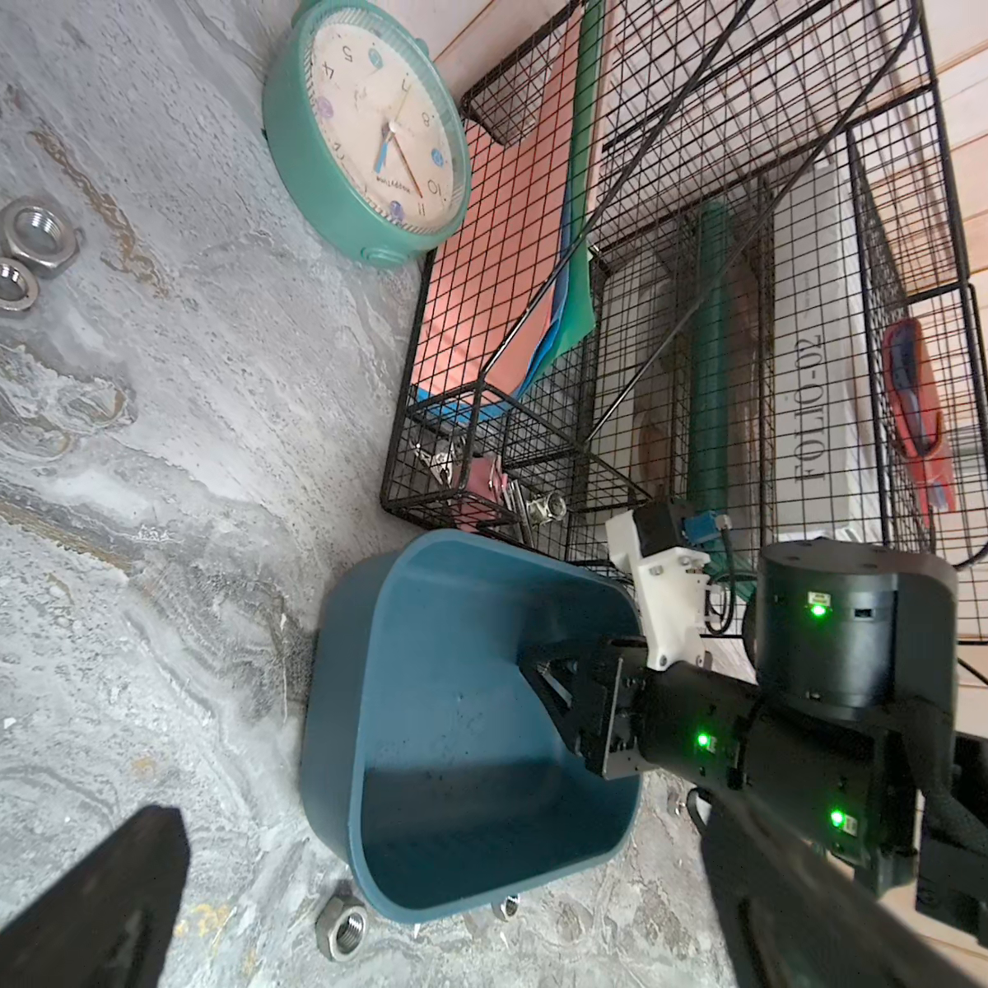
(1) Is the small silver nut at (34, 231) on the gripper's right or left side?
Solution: left
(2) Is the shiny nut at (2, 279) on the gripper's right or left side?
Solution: left
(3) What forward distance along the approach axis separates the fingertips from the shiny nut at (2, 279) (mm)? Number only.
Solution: 158
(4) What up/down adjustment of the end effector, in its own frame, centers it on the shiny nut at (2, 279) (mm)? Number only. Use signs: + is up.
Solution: 65
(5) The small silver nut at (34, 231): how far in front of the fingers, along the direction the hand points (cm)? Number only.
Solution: 16.9
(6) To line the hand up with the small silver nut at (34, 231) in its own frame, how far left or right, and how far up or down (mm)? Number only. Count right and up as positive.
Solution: -156, 80
